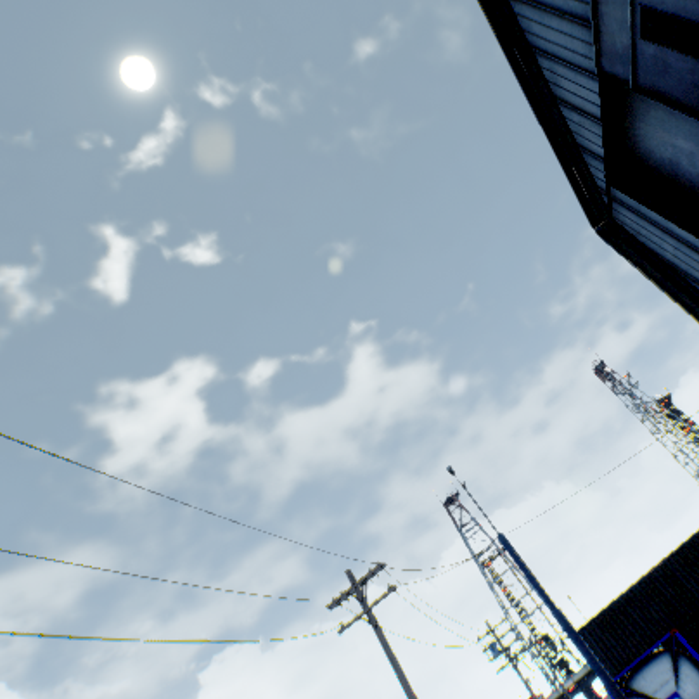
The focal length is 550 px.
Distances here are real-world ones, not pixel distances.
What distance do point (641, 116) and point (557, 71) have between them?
2.31 meters

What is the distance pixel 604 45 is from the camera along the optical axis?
10690mm

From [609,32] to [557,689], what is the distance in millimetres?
77522

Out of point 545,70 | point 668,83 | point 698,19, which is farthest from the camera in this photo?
point 545,70

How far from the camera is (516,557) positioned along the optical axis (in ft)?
58.5

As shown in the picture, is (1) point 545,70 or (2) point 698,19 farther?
(1) point 545,70

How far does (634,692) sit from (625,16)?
19058 millimetres

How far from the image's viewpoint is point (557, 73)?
13.0 metres

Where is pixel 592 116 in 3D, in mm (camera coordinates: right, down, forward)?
(6047, -5787, 12928)

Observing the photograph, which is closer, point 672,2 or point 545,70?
point 672,2

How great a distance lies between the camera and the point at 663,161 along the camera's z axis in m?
12.6

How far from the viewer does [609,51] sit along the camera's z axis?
35.0 feet

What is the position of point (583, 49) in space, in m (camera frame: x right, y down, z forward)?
(5.24, -6.69, 11.53)

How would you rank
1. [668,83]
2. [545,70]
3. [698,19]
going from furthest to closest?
1. [545,70]
2. [668,83]
3. [698,19]

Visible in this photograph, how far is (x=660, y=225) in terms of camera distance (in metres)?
13.6

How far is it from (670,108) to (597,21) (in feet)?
7.48

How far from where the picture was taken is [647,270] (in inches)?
597

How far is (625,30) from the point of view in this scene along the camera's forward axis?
993 centimetres

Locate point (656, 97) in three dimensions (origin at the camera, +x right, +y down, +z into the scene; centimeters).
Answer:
(619, -507, 1037)

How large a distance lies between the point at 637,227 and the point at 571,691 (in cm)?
7345

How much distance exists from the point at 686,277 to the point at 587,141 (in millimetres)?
4540

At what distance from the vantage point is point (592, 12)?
10264 millimetres
